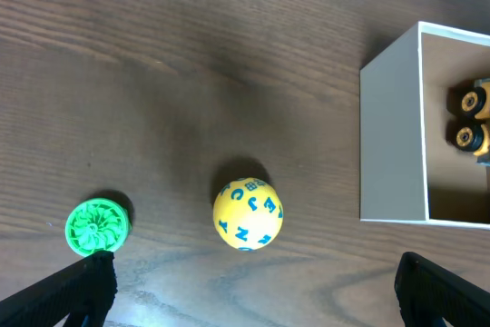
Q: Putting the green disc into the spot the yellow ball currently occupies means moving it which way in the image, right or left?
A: right
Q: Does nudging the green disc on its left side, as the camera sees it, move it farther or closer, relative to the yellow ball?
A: closer
